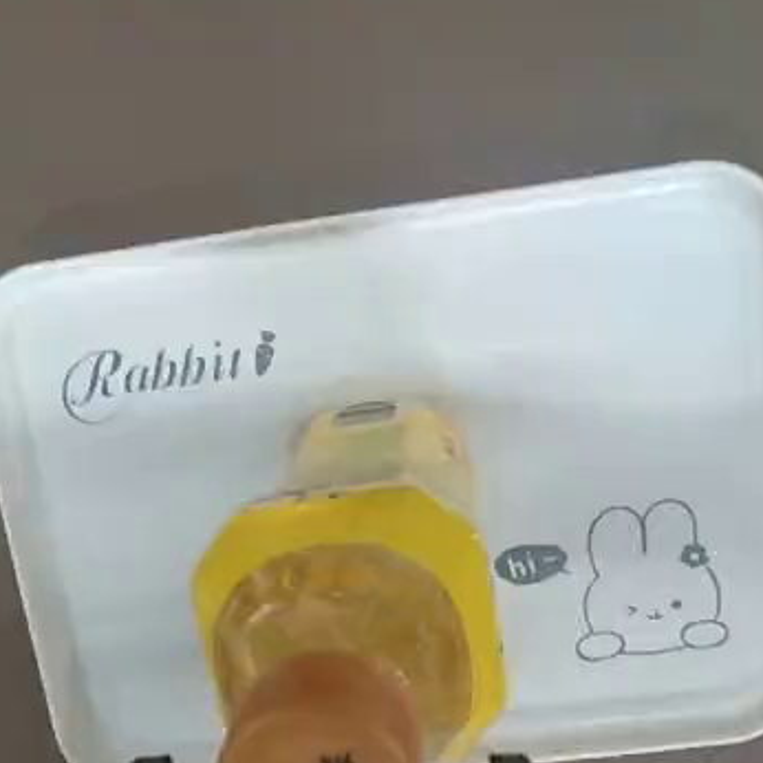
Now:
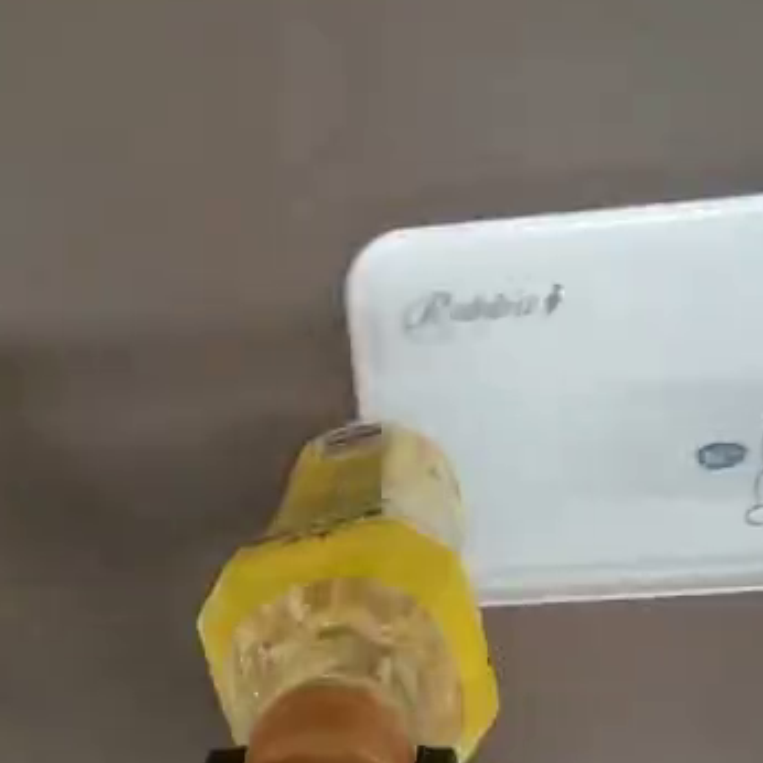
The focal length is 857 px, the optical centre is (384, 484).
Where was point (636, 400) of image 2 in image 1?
hidden
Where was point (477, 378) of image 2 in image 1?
[174, 469]
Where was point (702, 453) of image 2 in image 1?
[503, 561]
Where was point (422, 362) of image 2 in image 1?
[95, 451]
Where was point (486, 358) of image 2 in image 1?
[182, 441]
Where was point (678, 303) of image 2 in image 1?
[442, 349]
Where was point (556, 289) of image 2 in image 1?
[266, 340]
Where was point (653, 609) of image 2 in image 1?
out of view
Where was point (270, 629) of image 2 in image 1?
moved
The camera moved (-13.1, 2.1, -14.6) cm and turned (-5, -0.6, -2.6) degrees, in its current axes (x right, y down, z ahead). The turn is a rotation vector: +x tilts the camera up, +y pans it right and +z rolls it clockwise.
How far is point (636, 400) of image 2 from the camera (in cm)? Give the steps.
Match in image 1: hidden, so can't triangulate
Estimated depth ≈ 47.8 cm
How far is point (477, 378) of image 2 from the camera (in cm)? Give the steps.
Match in image 1: (174, 469)
Lens distortion: small
Without the rotation = (174, 469) rotated by (5, 0.6, 2.6) degrees = (185, 385)
Disparity in x = 185 - 477 = -292 px
Pixels from centre = 185 - 384 = -199 px
Depth = (focal length · move right - pixels from centre · move ahead) / disparity = (857 · (-13.1) - (-199) · (-14.6)) / (-292) = (-11226.7 - 2905.4) / (-292) = -14132.1 / (-292) = 48.4 cm
